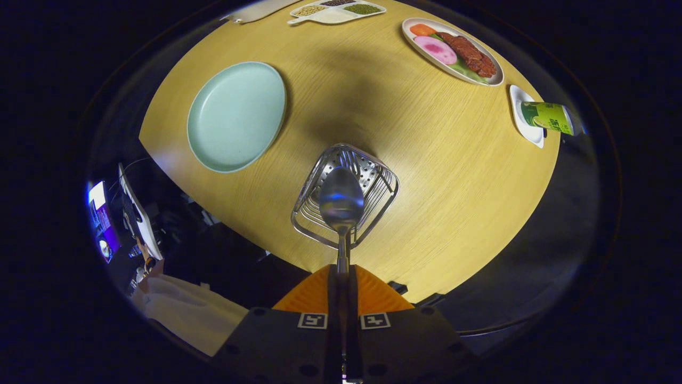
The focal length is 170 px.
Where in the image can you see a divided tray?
(337,11)

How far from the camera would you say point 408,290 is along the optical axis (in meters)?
0.315

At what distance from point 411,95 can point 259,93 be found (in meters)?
0.217

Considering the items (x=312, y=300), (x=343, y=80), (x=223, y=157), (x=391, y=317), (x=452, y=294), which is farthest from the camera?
(x=452, y=294)

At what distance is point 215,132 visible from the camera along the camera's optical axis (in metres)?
0.214

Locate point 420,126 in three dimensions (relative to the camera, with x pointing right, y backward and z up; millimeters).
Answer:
(100, -201, 111)

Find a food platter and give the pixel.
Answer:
[453,50]

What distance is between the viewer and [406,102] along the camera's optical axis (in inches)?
7.49

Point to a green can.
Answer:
[549, 117]

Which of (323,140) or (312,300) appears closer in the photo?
(312,300)

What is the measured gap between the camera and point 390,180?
23.0 centimetres

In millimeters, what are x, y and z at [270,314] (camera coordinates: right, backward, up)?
(-36, -61, -64)

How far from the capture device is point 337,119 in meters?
0.208

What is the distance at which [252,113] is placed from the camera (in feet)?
0.667

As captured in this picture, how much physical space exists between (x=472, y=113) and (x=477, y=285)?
45.9 centimetres

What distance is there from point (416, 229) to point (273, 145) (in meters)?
0.261

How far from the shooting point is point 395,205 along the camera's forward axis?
246 mm

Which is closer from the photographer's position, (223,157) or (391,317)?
(391,317)

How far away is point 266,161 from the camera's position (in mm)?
236

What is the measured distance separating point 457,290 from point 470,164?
354mm
